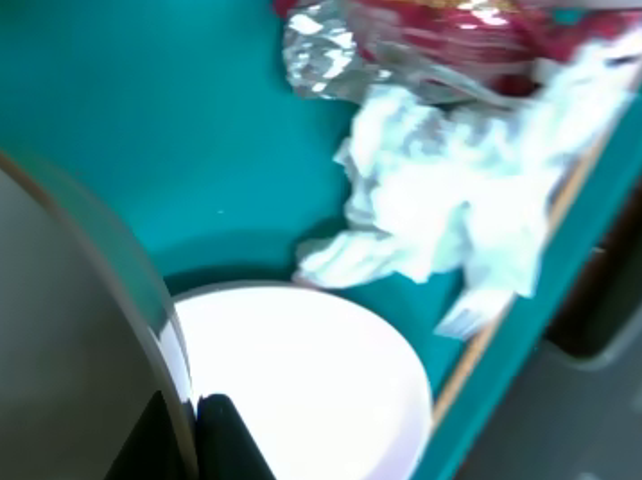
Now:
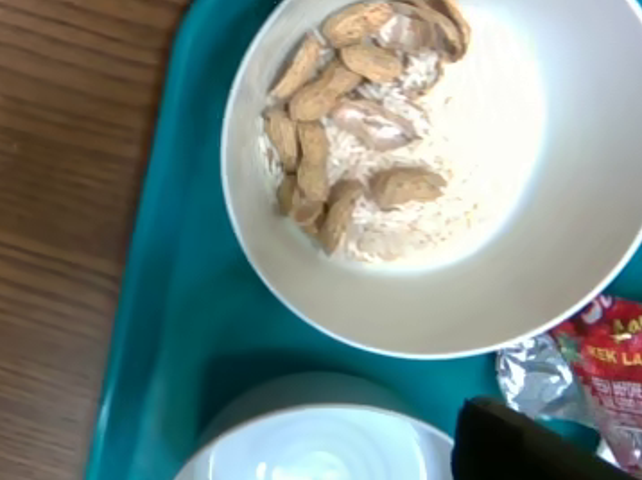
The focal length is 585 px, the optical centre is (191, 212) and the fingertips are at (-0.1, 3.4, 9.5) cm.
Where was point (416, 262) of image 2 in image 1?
out of view
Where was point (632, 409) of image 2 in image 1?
[385, 29]
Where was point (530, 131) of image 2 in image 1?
out of view
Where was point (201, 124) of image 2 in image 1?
out of view
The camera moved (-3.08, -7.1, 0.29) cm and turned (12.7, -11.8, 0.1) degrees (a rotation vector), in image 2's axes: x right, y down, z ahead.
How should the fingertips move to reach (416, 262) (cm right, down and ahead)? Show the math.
Match in image 1: out of view, so can't triangulate
Estimated depth ≈ 20.4 cm
Right of the camera = (x - centre x) * depth / focal length = (416 - 191) * 20.4 / 585 = 7.8 cm
Down from the camera = (y - centre y) * depth / focal length = (262 - 212) * 20.4 / 585 = 1.7 cm
Offset = (right, down, depth) - fingertips = (7.8, 1.7, 20.4) - (-0.1, 3.4, 9.5) = (7.9, -1.7, 10.9) cm
Between the fingers? no
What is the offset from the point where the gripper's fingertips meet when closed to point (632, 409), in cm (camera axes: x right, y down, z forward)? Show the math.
Match in image 1: (385, 29)
Lens distortion: small
Corrected for the turn = (385, 29) rotated by (-12.7, 11.8, -0.1) degrees = (518, 154)
Disparity in y = 154 - 409 = -255 px
Pixels from centre = 154 - 212 = -58 px
Depth = (focal length * move down - pixels from centre * move ahead) / disparity = (585 * (-7.1) - (-58) * 0.29) / (-255) = (-4153.5 - (-16.82)) / (-255) = -4136.68 / (-255) = 16.2 cm
Right of the camera ≈ 12.4 cm
Down from the camera ≈ 5.5 cm
Offset = (right, down, depth) - fingertips = (12.4, 5.5, 16.2) - (-0.1, 3.4, 9.5) = (12.5, 2.1, 6.7) cm
Between the fingers? no
